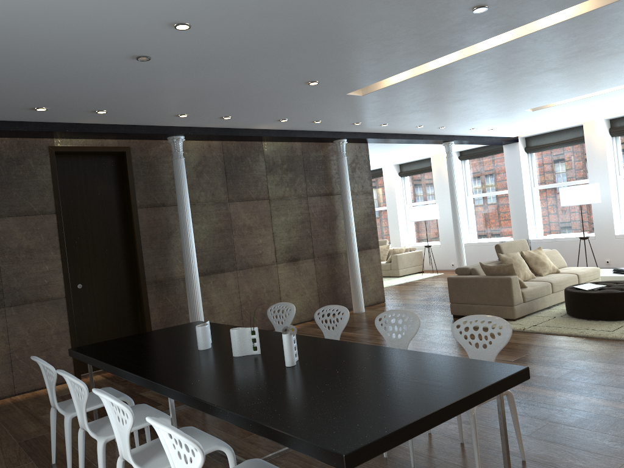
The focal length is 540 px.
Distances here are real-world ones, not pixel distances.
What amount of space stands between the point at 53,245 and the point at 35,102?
1.86 m

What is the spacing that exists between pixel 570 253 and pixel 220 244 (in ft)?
25.6

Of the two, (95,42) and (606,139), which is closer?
(95,42)

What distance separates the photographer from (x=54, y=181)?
642cm

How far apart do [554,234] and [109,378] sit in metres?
9.78

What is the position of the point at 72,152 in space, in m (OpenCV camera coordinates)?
(-2.95, -1.00, 6.65)

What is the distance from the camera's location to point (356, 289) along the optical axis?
8.98 m

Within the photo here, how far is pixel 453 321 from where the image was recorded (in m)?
7.43

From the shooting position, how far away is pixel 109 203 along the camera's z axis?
7042 millimetres

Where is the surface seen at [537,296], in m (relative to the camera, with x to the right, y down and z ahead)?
(3.02, 0.84, 7.25)

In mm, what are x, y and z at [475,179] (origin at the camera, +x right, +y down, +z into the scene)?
(4110, -1370, 13575)

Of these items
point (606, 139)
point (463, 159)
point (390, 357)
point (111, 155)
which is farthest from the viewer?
point (463, 159)

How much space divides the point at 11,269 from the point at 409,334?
184 inches

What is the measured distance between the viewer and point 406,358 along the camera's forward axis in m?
2.97

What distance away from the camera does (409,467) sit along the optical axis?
3.26 meters

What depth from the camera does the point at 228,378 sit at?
2.96 meters

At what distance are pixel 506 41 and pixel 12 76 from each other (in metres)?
4.29

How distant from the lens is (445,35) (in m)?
4.59

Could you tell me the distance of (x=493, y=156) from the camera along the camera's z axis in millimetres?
13120

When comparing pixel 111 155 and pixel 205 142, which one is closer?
pixel 111 155

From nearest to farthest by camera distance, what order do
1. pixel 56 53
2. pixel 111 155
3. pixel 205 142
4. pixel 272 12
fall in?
pixel 272 12 < pixel 56 53 < pixel 111 155 < pixel 205 142

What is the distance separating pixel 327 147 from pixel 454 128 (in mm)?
2432

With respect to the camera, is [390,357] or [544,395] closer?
[390,357]
